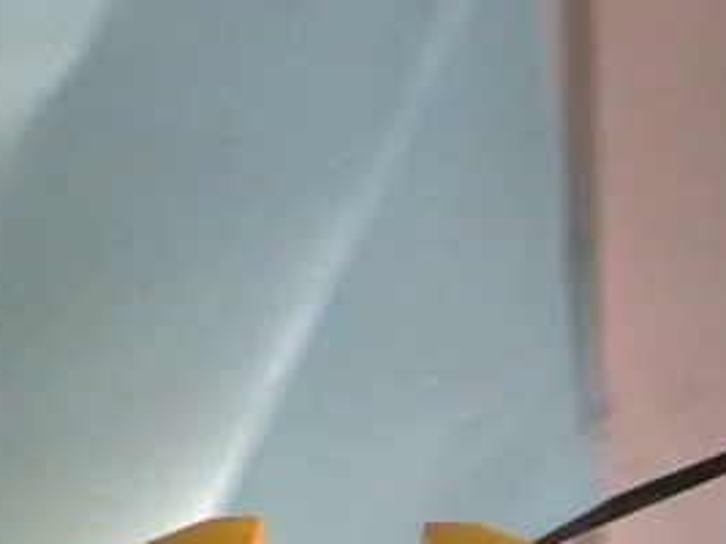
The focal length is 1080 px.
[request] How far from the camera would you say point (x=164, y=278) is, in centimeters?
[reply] 11.9 centimeters
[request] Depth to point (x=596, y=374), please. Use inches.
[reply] 6.5 inches
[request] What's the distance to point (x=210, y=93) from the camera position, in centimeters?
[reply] 11.9 centimeters
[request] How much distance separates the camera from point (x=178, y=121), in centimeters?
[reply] 11.7 centimeters
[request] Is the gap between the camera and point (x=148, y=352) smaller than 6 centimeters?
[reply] no
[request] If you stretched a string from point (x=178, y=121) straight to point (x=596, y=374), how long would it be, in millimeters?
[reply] 80 millimeters
